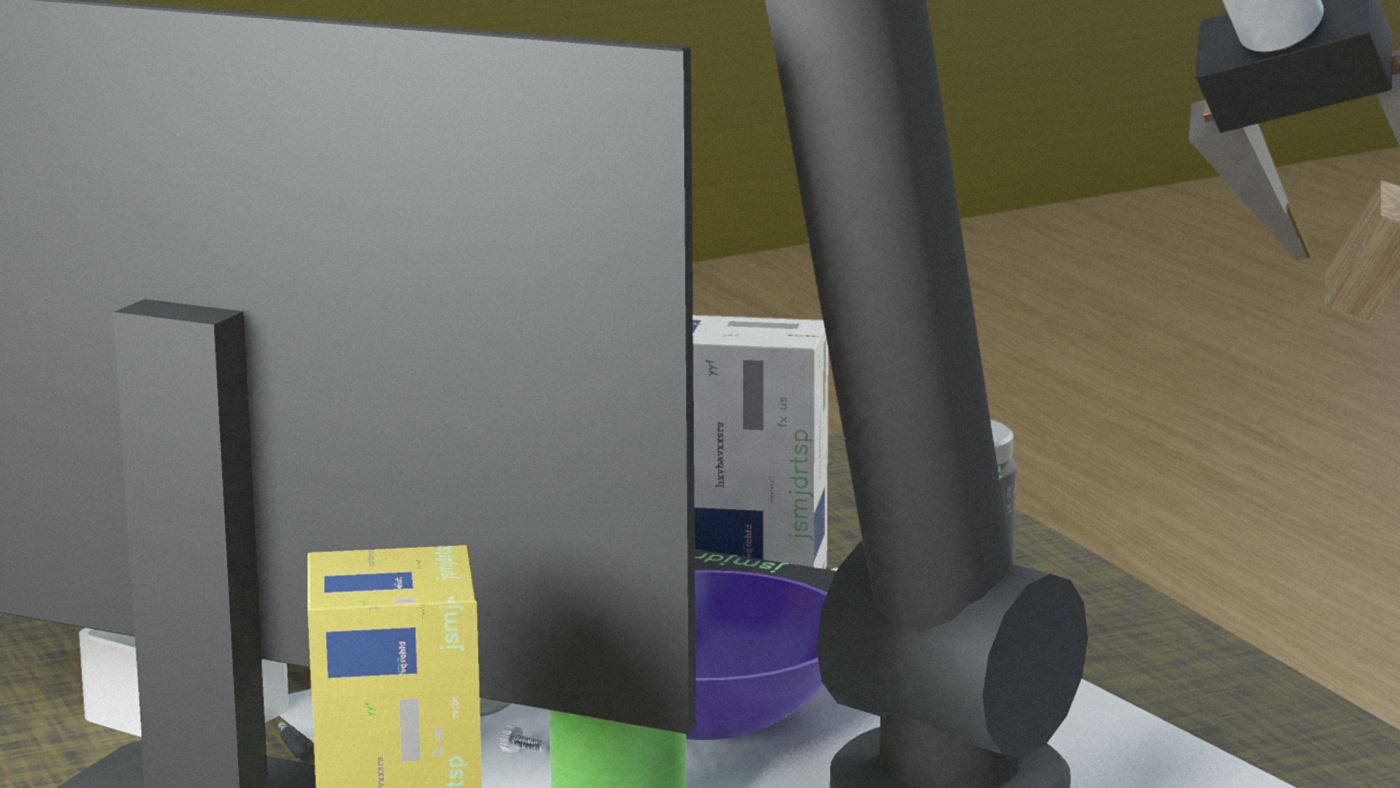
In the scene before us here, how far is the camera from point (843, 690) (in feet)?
4.944

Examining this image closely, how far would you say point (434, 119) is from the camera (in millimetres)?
1352

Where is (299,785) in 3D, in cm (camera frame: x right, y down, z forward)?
(-20.5, 20.0, 156.5)

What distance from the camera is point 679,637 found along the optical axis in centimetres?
137.2

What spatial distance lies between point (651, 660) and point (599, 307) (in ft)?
0.539

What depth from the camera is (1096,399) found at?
4.996 m

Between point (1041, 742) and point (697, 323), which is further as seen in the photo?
point (697, 323)

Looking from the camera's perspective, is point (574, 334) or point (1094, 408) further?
point (1094, 408)

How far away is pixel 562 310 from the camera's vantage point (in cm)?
135.1

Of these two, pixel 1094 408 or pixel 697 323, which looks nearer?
pixel 697 323

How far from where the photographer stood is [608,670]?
4.569ft

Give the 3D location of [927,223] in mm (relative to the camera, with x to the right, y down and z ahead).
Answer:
(101, -76, 1364)

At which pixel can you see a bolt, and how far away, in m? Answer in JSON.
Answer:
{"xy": [517, 740], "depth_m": 1.621}

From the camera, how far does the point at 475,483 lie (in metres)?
1.395

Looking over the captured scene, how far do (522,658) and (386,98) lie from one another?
10.41 inches

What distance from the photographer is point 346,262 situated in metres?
1.392

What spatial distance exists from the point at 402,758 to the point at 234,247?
26.7cm

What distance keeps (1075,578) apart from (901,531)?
45.8 centimetres
